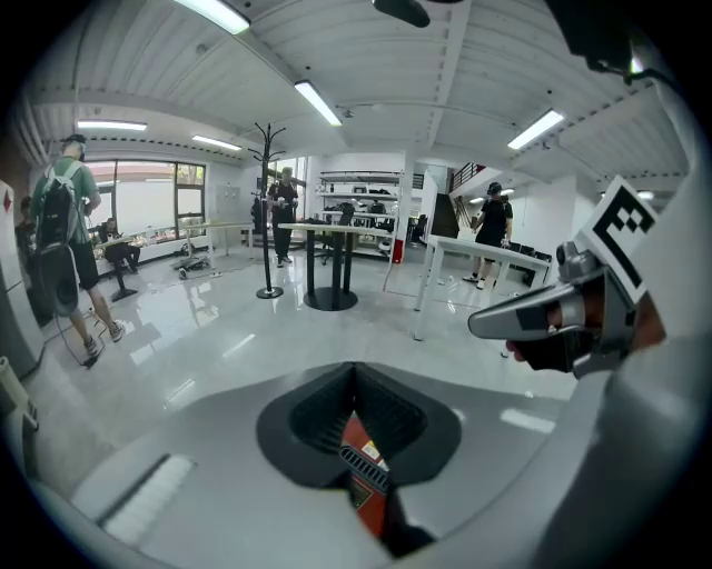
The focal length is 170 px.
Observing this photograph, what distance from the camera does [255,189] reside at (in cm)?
469.1

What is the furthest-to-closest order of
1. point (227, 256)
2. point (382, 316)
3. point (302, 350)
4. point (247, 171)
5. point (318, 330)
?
point (247, 171) > point (227, 256) > point (382, 316) > point (318, 330) > point (302, 350)

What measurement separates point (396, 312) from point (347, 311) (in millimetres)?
462

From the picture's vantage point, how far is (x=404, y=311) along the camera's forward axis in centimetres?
157.5

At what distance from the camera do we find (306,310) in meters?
1.46

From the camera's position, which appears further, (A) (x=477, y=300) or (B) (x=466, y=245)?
(A) (x=477, y=300)

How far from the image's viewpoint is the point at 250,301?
1.50 metres

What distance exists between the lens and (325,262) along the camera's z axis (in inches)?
118.88

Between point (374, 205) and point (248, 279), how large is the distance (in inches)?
108.44

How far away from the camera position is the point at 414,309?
5.351 feet

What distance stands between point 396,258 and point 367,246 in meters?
0.97

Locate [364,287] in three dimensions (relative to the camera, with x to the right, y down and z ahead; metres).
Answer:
(0.131, 0.019, 2.098)

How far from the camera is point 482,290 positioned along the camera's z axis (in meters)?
2.38

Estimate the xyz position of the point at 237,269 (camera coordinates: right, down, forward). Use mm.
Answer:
(-1862, -263, 2388)

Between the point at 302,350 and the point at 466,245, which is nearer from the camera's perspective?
the point at 466,245

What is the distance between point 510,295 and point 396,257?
7.605ft

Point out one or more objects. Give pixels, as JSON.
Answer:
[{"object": "red vacuum cleaner", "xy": [364, 475]}]

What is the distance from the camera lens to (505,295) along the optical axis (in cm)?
225.2
